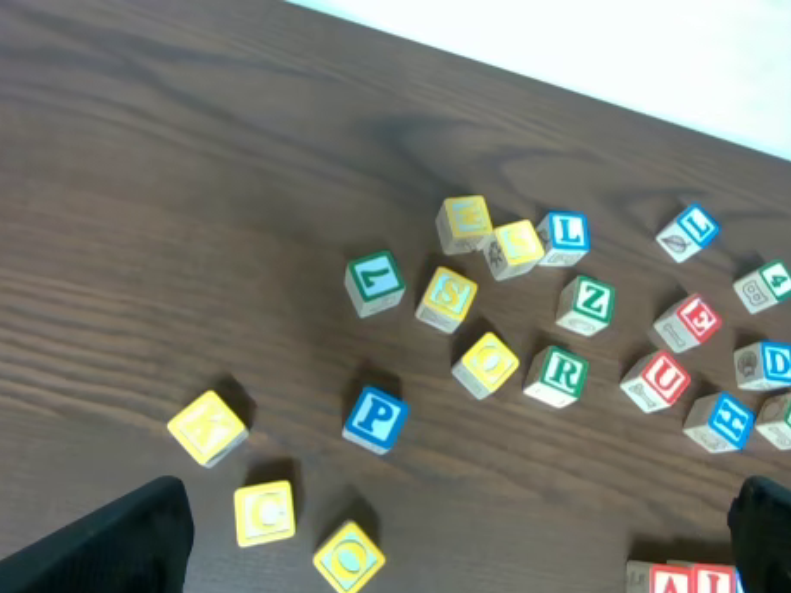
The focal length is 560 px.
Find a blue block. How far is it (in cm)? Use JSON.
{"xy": [377, 417], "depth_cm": 33.7}
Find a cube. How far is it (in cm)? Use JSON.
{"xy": [351, 559], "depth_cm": 30.9}
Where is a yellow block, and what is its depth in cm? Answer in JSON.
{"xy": [263, 502], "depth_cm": 30.6}
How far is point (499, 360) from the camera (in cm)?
36.8
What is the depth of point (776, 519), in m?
0.080
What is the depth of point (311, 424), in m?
0.355
